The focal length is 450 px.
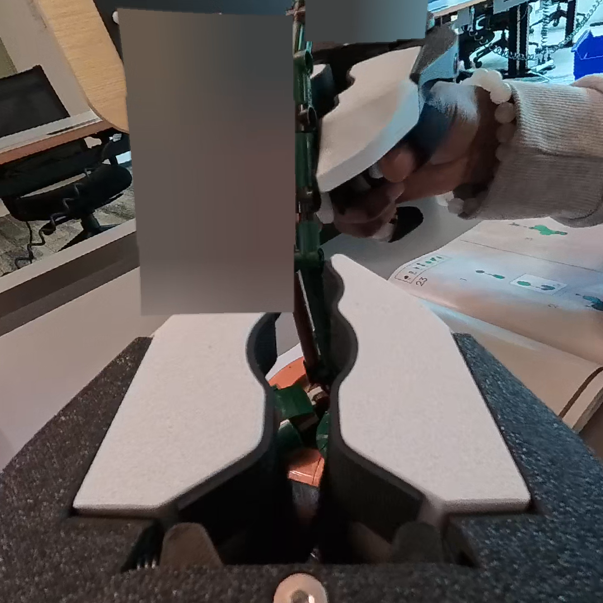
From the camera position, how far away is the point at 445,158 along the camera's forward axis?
0.790 ft

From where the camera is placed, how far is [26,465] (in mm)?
70

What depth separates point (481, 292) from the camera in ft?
1.096

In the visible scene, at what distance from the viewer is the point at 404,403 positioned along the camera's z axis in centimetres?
7.9

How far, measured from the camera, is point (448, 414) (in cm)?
7.7

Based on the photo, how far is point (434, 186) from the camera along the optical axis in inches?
10.10

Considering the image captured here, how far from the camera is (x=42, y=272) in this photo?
596 millimetres

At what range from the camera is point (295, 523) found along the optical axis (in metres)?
0.149

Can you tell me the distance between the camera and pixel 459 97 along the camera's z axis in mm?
223
